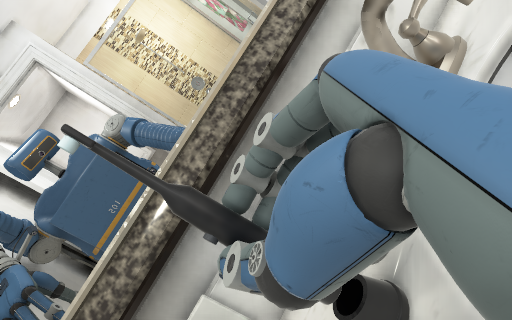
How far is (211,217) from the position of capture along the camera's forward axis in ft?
0.826

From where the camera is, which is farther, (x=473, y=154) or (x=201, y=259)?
(x=201, y=259)

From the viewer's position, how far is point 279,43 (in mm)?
435

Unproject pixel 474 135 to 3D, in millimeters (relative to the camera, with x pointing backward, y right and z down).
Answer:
(-85, 55, -6)

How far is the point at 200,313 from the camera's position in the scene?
15.75 inches

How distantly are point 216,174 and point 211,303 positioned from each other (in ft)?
0.502

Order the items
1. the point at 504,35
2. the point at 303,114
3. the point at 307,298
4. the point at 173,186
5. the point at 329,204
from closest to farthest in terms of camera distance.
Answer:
the point at 329,204 → the point at 307,298 → the point at 303,114 → the point at 173,186 → the point at 504,35

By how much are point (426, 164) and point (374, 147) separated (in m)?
0.020

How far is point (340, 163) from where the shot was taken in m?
0.118

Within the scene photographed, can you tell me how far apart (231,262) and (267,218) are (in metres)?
0.068

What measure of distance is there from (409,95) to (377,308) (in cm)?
21.9

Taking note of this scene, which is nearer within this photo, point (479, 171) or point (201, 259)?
point (479, 171)

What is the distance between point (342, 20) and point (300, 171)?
1.436ft

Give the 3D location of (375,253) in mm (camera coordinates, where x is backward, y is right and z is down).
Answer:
(-124, 44, 34)

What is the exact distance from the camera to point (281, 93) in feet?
1.541

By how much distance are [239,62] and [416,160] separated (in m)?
0.365

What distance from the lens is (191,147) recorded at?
0.410 meters

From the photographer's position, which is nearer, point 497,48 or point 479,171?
point 479,171

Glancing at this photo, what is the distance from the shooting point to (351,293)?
0.312 m

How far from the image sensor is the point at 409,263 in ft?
1.019

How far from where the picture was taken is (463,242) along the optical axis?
0.264 feet

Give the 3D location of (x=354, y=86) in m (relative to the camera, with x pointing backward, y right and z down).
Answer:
(-0.145, 0.042, -0.031)

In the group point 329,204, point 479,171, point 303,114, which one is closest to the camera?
point 479,171
